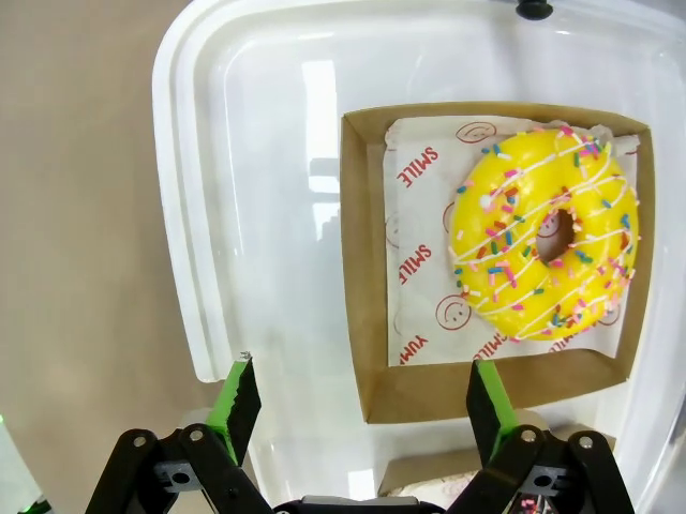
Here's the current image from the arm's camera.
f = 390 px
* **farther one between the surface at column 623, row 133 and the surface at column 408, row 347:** surface at column 408, row 347
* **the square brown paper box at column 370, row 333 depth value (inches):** 7.0
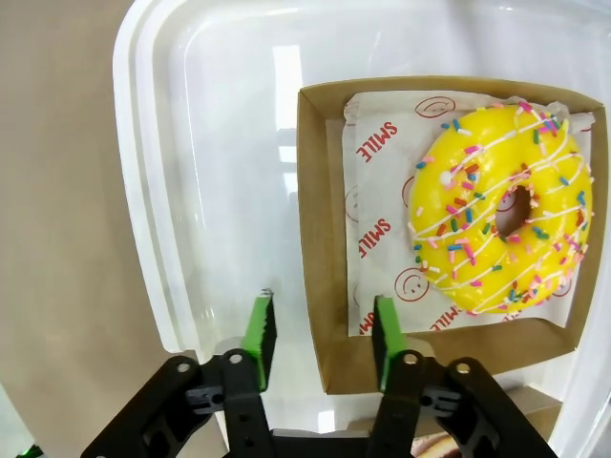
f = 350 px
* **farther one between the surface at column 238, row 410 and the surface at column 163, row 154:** surface at column 163, row 154
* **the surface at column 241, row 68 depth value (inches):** 5.6
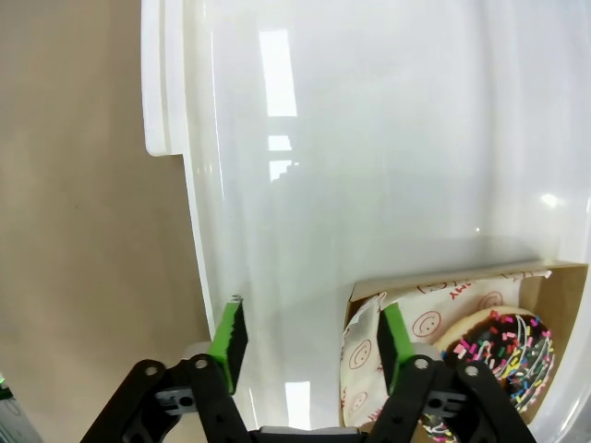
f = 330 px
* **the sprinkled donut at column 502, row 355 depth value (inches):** 5.6
